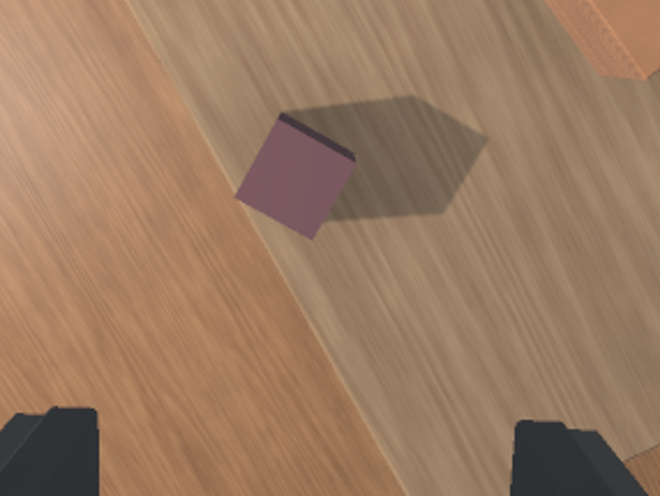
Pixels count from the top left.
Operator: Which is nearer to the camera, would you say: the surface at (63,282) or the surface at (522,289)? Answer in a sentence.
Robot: It looks like the surface at (522,289) is nearer.
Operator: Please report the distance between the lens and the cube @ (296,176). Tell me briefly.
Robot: 14.4 in.
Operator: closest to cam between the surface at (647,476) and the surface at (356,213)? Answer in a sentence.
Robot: The surface at (356,213) is the nearer one.
